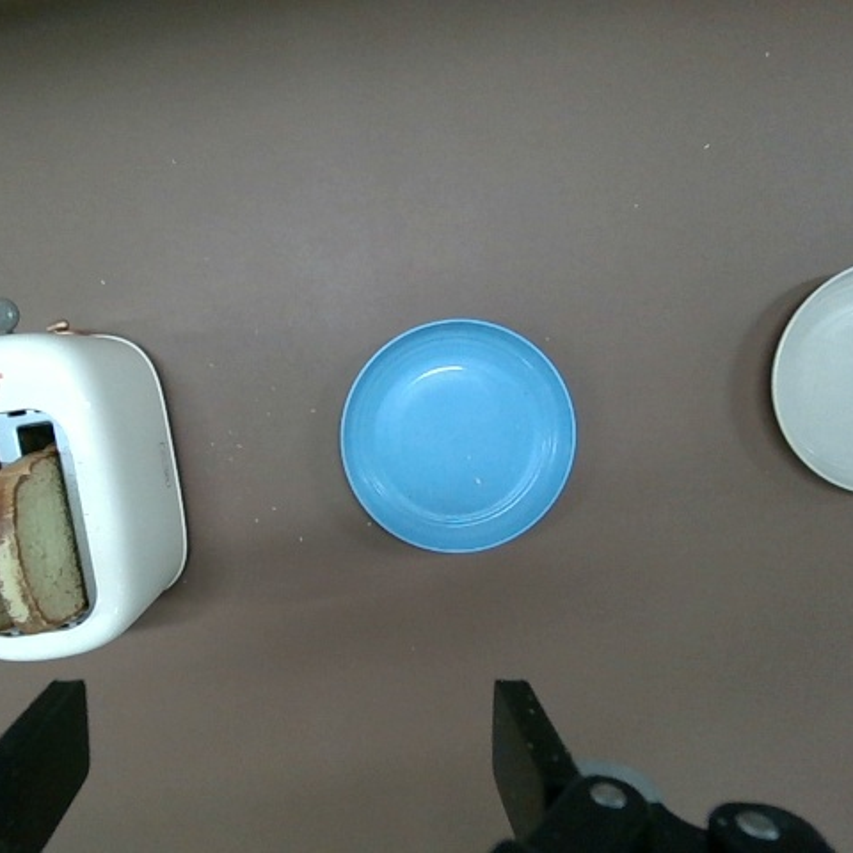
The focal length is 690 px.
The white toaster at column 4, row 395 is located 36 cm from the end effector's fingertips.
